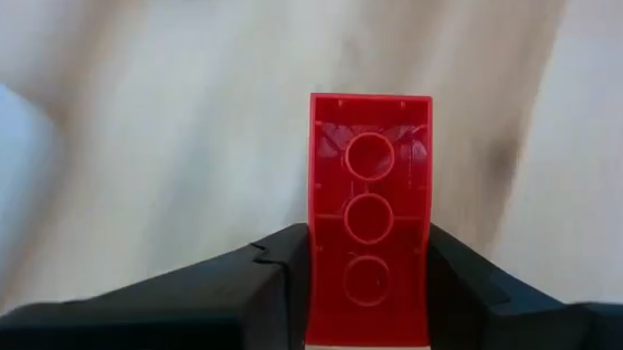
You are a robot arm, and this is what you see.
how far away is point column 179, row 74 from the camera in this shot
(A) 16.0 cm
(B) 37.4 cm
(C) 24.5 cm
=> A
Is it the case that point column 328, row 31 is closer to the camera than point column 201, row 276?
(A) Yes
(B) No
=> B
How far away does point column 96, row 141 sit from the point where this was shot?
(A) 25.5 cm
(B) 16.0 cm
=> B
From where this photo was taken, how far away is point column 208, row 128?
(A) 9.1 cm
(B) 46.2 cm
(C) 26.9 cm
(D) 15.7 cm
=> D
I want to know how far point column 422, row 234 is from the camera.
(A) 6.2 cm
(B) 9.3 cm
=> B
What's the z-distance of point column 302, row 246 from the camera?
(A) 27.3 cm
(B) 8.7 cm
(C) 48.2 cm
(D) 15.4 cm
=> B
